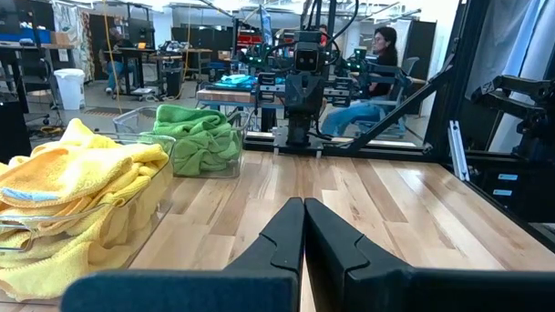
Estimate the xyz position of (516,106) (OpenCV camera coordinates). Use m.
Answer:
(0.605, -0.124, 0.739)

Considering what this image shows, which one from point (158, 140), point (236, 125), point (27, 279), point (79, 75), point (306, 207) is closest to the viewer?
point (306, 207)

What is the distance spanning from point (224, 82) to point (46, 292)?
6.580ft

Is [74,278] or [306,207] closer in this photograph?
[306,207]

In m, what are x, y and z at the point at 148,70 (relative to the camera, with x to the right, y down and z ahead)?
(-2.297, -1.519, 5.259)

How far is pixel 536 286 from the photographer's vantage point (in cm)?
3.5

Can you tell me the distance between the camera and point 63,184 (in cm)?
26.8

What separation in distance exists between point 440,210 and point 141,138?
57.5cm

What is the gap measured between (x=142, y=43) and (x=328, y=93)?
520.3cm

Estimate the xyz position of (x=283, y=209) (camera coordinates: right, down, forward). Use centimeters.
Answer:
(0.2, 1.7, 9.2)

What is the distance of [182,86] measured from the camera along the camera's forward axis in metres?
5.151

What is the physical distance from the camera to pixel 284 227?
0.256 ft

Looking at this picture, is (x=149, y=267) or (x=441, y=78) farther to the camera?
(x=441, y=78)

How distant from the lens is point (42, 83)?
4497mm

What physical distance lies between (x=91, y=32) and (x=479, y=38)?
566.8 cm

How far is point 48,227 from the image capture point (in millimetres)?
243

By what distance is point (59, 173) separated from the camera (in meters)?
0.292

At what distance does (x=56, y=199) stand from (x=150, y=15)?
5.523 metres

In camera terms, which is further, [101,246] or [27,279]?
[101,246]

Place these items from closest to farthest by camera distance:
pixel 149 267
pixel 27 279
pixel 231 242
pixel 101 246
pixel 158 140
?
pixel 27 279 < pixel 101 246 < pixel 149 267 < pixel 231 242 < pixel 158 140

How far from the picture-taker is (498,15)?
9.275 feet

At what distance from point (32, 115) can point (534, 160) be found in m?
5.392

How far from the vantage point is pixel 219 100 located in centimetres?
184.2
